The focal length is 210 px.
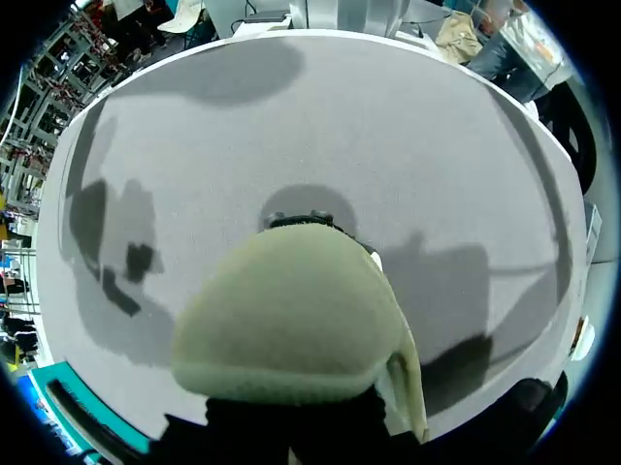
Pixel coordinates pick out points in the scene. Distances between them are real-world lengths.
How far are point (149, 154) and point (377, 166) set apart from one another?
0.224 metres

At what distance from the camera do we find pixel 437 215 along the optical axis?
0.140 meters

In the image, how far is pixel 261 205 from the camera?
0.484ft

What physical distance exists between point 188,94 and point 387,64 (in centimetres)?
23.4

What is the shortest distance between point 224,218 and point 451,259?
18.4 centimetres

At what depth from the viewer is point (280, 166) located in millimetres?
151

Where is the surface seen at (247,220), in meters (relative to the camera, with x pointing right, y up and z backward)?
(-0.041, 0.008, -0.146)

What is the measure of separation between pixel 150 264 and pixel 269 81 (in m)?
0.209

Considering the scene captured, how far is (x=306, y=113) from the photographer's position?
0.156 metres

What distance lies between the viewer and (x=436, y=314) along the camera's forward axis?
0.428 feet

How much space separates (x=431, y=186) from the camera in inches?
5.63

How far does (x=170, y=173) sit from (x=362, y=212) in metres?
0.171

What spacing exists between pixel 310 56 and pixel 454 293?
27.8 cm

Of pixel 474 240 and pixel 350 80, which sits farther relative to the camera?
pixel 350 80

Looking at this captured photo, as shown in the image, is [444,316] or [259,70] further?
[259,70]

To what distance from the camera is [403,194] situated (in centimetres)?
14.3

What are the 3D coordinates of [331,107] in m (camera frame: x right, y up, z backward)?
(0.024, 0.110, -0.156)

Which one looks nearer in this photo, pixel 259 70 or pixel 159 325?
pixel 159 325

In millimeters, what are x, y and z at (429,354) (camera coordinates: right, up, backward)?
(106, -103, -126)

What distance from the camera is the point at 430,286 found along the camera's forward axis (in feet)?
0.439

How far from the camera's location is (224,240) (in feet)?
0.477
